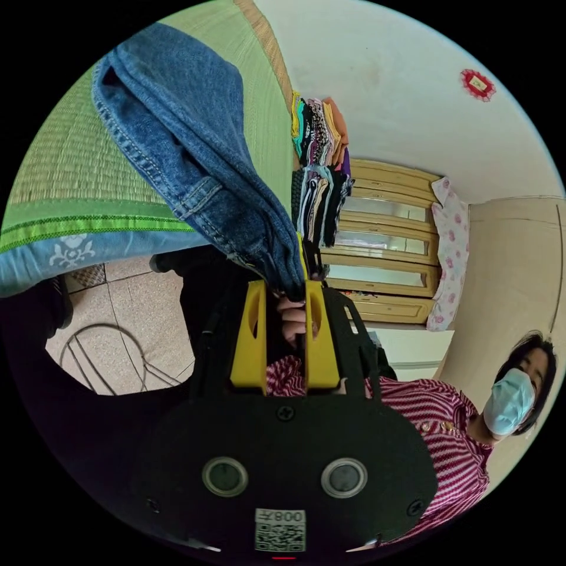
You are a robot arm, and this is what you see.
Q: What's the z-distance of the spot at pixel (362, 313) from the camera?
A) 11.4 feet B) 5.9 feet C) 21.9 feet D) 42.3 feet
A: B
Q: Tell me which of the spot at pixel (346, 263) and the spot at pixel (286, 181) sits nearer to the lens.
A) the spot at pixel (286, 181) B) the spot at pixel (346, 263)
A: A
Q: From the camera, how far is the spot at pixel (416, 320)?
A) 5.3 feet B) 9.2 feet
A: A
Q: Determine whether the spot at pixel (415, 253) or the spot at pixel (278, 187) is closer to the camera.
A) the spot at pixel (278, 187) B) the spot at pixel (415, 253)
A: A
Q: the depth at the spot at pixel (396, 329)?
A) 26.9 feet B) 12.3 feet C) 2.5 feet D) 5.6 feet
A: D
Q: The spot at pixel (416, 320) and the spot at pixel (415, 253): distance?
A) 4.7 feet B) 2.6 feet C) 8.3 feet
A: B
